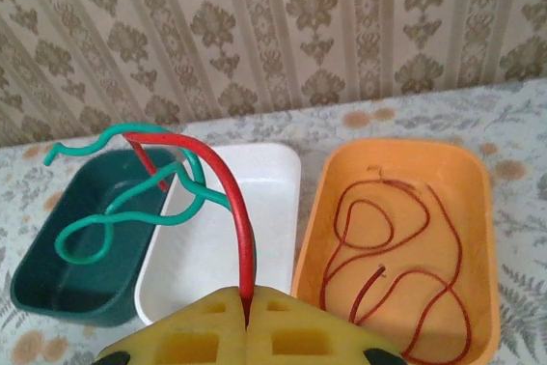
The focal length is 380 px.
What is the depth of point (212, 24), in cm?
54.2
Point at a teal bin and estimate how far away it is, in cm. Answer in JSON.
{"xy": [91, 294], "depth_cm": 47.5}
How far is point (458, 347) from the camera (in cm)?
33.2
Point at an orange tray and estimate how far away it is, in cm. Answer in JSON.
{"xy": [441, 172], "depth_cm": 42.6}
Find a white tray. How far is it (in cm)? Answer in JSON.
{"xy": [192, 256], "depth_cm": 47.3}
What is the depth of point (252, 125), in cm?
61.8
